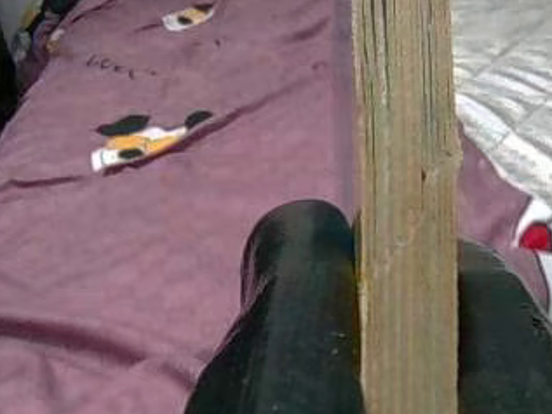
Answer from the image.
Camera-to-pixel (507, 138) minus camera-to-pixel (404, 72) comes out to 0.511 m.
